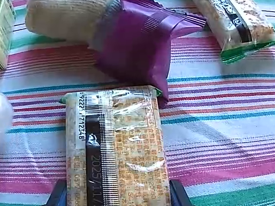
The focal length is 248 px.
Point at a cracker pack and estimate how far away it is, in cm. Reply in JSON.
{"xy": [119, 173], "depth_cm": 10.9}
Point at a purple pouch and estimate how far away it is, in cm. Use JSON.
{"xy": [139, 41], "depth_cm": 13.3}
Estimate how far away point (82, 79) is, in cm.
16.2
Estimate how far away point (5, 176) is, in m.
0.13
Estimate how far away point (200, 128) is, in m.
0.14
